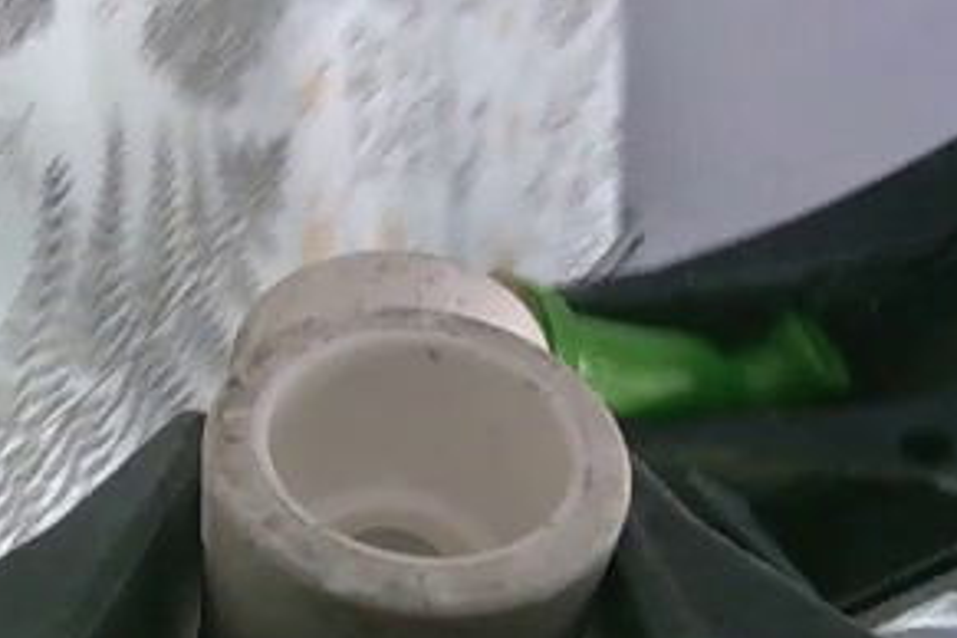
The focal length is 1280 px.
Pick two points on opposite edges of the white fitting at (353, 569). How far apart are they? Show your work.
Actual size: about 3.3 cm
Opposite edges: (206, 567), (601, 573)
Size in the image = sqrt((601 - 206)^2 + (573 - 567)^2) = 395 px
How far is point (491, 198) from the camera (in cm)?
51.7
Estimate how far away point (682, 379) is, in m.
0.24
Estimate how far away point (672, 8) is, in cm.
76.8
